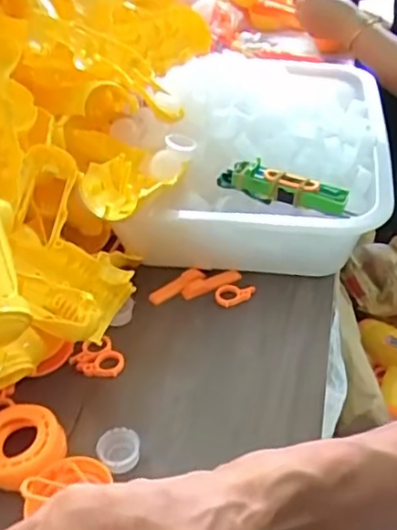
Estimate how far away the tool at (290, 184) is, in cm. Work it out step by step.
Opposite edges: (225, 170), (345, 213)
True size parallel to the image plane ~ 12.3 cm
Size in pixels = sqrt((345 - 225)**2 + (213 - 170)**2) = 127 px
Focal length ~ 600 px
Distance from the camera = focal length * true size / size in pixels = 600 * 12.3 / 127 = 58.1 cm
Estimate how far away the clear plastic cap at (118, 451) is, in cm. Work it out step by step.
Opposite edges: (118, 427), (118, 475)
True size parallel to the image plane ~ 3.5 cm
Size in pixels = 475 - 427 = 48 px
Distance from the camera = focal length * true size / size in pixels = 600 * 3.5 / 48 = 43.8 cm
